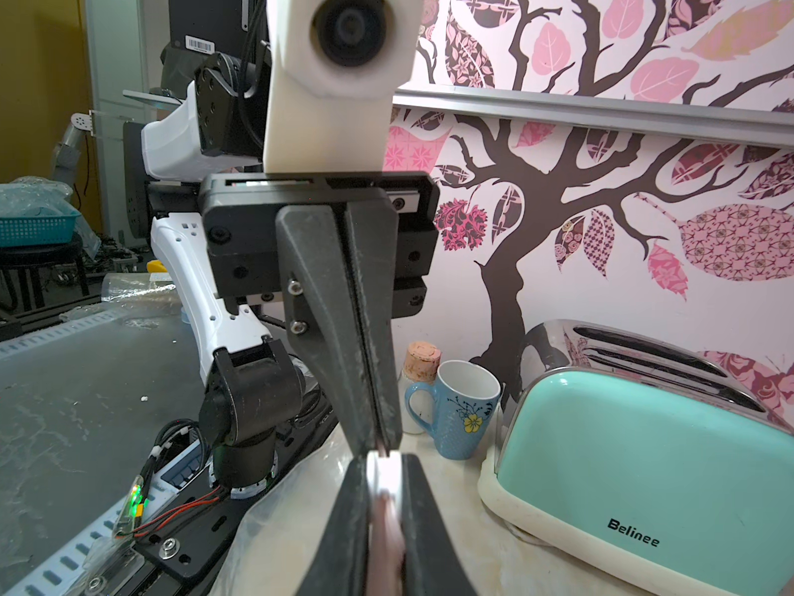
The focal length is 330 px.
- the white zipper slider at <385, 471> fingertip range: 0.013 metres
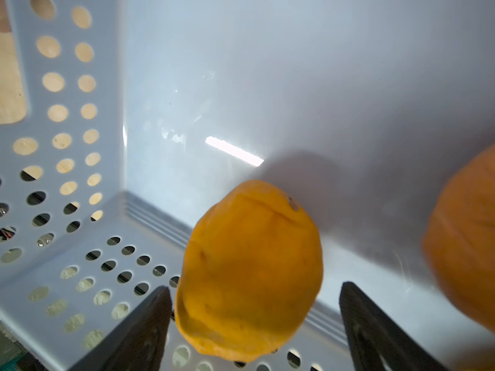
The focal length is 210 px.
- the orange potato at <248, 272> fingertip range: 0.024 metres
